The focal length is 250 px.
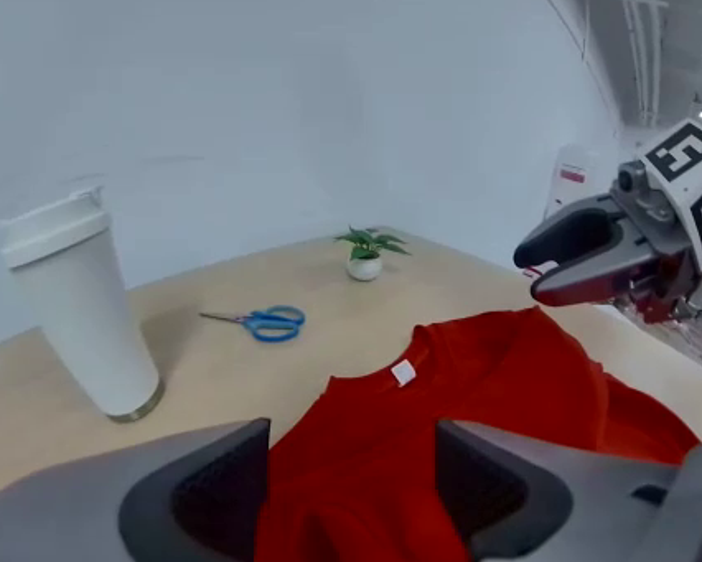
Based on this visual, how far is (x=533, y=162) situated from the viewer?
120.4 centimetres

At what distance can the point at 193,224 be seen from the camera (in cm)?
50.1

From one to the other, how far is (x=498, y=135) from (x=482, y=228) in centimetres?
43.4

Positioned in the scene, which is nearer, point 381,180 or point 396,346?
point 396,346

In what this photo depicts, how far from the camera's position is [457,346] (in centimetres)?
27.2

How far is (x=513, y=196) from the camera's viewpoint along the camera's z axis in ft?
3.928

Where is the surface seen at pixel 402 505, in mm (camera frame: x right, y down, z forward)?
(34, 144, 122)

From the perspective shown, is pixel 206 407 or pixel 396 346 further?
pixel 396 346

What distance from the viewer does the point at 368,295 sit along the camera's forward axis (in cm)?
39.2

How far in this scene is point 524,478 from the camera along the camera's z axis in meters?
0.040

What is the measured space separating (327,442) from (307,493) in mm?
41

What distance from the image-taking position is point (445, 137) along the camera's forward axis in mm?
790

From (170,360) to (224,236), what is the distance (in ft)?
1.228

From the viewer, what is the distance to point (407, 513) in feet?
0.385

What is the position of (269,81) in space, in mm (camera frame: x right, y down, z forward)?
(-179, -447, 466)

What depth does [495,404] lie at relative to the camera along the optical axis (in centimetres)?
19.8

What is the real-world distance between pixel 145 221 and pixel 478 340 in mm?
647

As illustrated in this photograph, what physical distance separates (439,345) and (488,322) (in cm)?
9.3

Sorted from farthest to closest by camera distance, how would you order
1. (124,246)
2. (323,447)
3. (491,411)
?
1. (124,246)
2. (491,411)
3. (323,447)

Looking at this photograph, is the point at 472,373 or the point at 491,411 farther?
the point at 472,373

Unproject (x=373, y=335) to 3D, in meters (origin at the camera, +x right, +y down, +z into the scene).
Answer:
(0.028, 0.067, 0.303)

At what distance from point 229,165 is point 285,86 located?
223 millimetres

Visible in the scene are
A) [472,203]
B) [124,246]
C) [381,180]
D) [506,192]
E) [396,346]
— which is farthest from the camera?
[506,192]
